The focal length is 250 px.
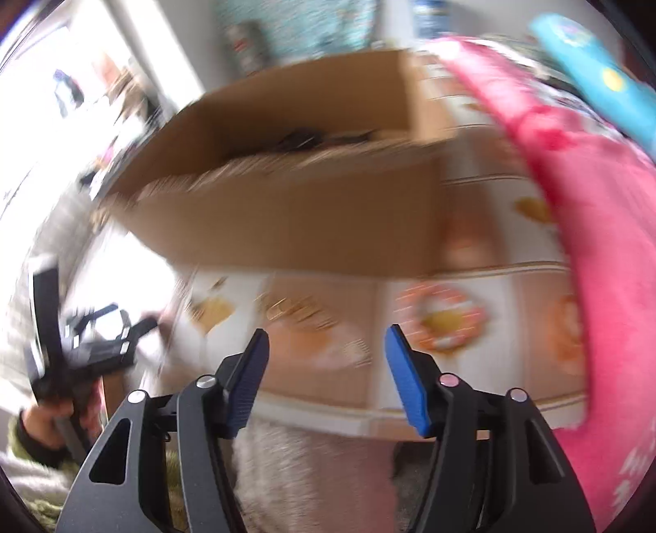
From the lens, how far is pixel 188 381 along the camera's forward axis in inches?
6.88

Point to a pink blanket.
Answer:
(595, 246)

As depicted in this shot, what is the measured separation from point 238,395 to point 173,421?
2.5 centimetres

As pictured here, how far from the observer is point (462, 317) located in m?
0.146

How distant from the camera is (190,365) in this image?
18.2 centimetres

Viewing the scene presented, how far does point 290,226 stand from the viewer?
15.4cm

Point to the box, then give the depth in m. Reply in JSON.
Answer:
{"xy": [295, 205], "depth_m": 0.136}

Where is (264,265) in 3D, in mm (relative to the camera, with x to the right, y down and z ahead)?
(-51, -5, 209)

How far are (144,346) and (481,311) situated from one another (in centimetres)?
30.3

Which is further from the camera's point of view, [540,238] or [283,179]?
[540,238]

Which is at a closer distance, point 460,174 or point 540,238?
point 540,238

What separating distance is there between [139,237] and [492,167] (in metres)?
0.370

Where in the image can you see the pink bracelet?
[443, 316]

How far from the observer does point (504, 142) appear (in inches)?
8.05

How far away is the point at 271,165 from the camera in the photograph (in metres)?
0.111

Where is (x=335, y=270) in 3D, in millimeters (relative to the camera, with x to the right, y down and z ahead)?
(7, -1, 191)

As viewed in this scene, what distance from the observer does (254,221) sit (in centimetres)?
15.4

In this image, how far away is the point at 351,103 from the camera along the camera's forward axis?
261 mm

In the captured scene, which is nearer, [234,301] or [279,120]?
[234,301]

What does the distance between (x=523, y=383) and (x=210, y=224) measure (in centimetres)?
23.7
